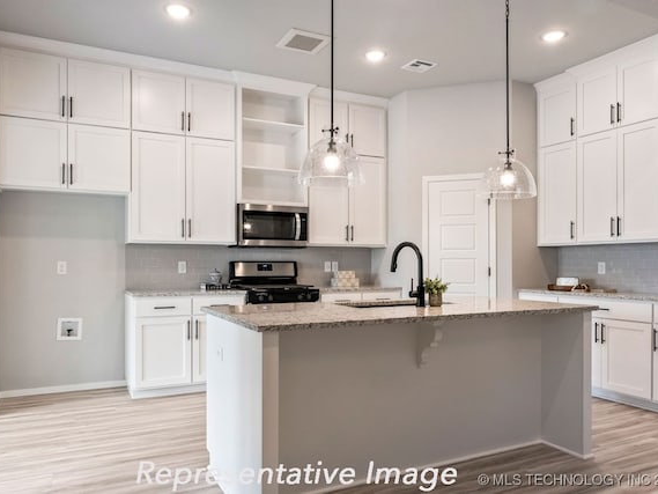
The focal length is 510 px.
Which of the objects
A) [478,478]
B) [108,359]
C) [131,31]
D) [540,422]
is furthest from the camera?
[108,359]

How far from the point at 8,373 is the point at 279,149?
3.17 m

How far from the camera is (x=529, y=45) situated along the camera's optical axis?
413 cm

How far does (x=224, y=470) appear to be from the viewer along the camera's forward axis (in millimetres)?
2535

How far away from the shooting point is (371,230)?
17.7 feet

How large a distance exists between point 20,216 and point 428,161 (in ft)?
12.4

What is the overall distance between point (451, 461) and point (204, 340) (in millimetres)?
2346

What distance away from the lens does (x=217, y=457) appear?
2.65 m

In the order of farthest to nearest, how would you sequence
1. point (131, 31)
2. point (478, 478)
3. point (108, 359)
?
point (108, 359), point (131, 31), point (478, 478)

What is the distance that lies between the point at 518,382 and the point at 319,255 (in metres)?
2.77

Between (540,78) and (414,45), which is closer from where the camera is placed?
(414,45)

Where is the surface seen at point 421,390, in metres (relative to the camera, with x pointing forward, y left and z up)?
(2.80, -0.51, -0.79)

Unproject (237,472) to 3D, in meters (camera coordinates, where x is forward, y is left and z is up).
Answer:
(2.36, 0.43, -1.05)

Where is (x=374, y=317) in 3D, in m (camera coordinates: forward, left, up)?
(2.32, -0.21, -0.32)

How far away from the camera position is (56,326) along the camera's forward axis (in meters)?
4.37

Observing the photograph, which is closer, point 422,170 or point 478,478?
point 478,478

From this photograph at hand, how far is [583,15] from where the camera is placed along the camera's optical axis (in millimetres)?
3622

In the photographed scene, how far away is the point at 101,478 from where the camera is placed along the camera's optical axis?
103 inches

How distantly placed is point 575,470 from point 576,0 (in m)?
2.93

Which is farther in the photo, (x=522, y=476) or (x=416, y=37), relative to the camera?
(x=416, y=37)

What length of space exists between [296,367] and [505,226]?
317 cm

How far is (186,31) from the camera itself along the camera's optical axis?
3856 mm

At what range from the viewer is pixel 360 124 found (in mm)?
5324
